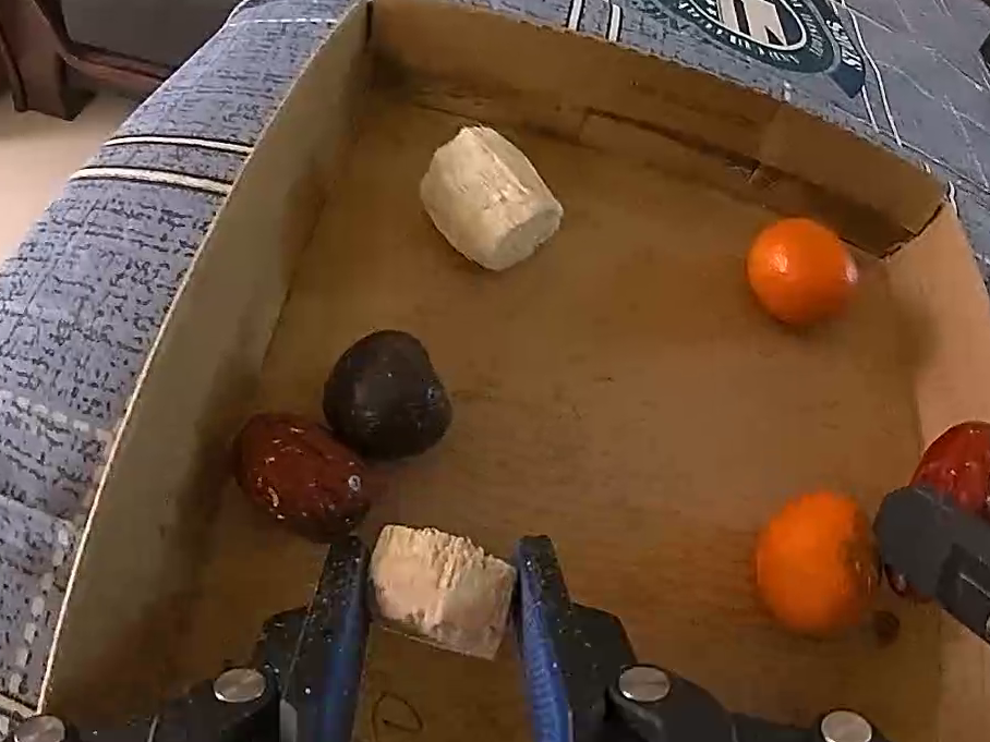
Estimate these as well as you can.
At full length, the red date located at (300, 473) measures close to 3 cm.
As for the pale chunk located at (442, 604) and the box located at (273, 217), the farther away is the box.
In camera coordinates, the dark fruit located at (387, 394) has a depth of 13 cm.
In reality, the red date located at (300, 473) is 2 cm wide.
